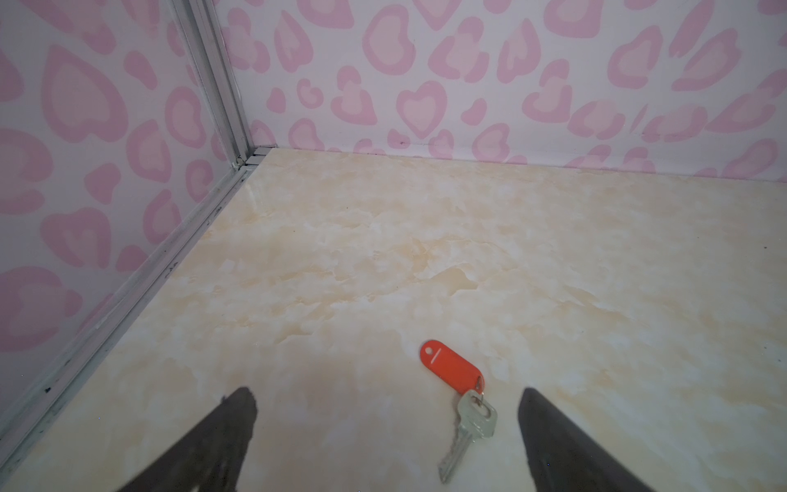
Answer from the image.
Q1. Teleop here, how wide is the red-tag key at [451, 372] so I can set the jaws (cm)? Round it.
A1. 2 centimetres

